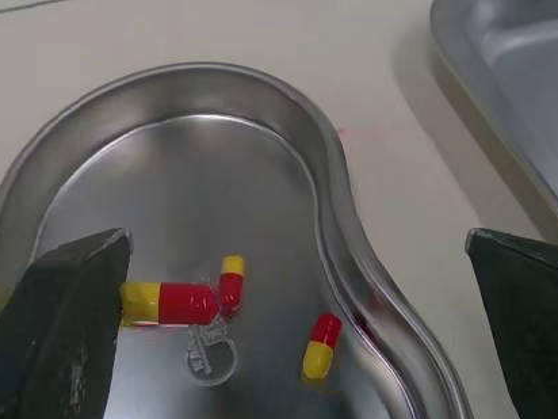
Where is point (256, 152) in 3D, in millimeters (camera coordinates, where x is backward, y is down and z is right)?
(-189, -20, -8)

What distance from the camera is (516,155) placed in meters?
0.16

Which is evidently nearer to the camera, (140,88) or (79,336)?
(79,336)

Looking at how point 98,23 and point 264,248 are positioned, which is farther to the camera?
point 98,23

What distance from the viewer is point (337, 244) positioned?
160mm

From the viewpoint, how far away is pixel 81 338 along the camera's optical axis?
2.88 inches

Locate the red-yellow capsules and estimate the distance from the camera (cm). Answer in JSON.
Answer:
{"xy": [168, 301], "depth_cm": 9.3}

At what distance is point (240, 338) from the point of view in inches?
6.08

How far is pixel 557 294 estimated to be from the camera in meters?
0.07

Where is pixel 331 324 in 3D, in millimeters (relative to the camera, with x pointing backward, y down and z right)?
(-152, 32, 15)

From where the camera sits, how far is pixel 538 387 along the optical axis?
8.0cm

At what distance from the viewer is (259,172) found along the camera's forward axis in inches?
7.29

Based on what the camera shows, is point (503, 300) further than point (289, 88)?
No

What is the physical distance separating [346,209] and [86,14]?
16.8 centimetres

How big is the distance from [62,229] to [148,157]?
1.51 inches

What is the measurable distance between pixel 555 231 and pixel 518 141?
33mm

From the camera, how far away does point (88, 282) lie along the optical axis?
0.254 ft

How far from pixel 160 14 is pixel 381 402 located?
0.19 metres
